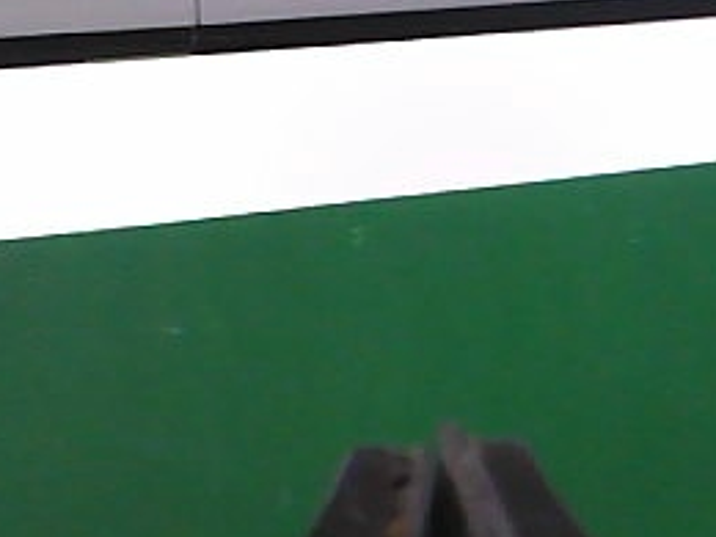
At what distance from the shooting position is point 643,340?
0.361 metres

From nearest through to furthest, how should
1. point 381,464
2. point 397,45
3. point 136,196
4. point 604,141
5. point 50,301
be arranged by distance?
point 381,464 → point 50,301 → point 136,196 → point 604,141 → point 397,45

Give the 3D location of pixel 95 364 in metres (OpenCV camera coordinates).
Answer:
(-0.066, 0.024, 0.348)

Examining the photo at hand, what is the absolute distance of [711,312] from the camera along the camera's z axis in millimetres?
369

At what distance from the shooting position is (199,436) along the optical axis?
0.333 metres

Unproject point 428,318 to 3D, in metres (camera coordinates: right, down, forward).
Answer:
(0.019, 0.013, 0.364)

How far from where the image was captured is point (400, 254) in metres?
0.382

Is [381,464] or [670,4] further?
[670,4]

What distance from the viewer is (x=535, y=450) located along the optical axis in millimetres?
333

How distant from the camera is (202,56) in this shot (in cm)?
56.7

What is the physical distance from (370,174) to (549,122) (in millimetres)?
80

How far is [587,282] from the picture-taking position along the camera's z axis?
0.376 meters

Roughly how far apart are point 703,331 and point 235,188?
0.201 m

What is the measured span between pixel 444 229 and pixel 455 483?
11.40 inches

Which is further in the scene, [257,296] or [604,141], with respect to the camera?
[604,141]

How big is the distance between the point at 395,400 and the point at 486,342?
0.032 metres

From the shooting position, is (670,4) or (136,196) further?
(670,4)

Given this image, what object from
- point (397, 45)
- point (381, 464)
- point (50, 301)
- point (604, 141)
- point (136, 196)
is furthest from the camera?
point (397, 45)

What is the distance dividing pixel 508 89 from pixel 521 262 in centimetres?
18.9

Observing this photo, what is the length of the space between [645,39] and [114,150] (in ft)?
0.771

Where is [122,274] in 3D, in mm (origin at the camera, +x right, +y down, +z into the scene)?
(-64, 1, 372)

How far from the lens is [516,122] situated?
53.8cm

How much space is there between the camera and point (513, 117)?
541 millimetres
